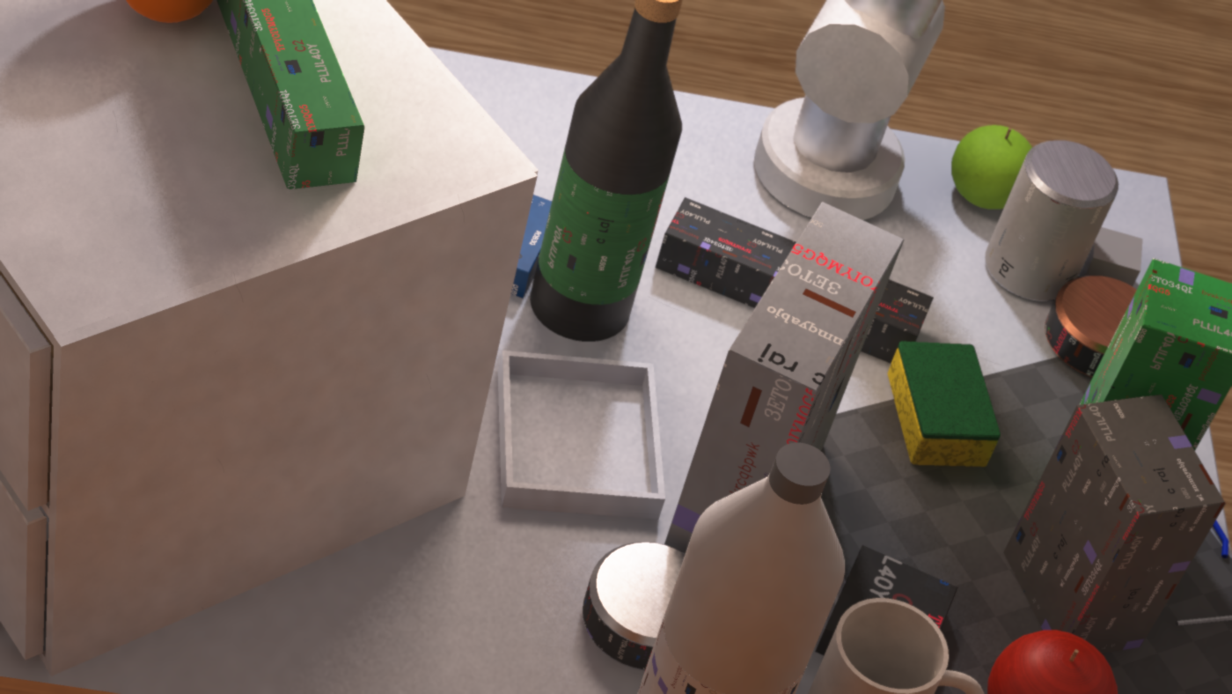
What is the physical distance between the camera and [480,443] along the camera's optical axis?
5.405 feet

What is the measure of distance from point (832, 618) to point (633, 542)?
148 mm

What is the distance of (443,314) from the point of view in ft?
4.723

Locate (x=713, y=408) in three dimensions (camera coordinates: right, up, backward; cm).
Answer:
(6.1, -3.9, -149.3)

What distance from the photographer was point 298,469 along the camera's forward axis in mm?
1462

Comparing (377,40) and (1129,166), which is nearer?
(377,40)

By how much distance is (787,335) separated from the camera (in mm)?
1473

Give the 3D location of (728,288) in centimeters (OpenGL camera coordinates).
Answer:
(8.5, 4.4, -178.5)

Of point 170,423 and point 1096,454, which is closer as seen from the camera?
point 170,423

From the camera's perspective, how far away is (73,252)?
1.286 metres

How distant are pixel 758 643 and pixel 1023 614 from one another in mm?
381

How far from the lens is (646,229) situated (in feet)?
5.465

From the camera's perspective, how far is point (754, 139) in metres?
1.923

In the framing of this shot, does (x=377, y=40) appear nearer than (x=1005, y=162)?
Yes

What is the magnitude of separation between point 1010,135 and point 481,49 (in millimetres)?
1520

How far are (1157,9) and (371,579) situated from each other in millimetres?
2443

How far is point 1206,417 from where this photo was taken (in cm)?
158.7
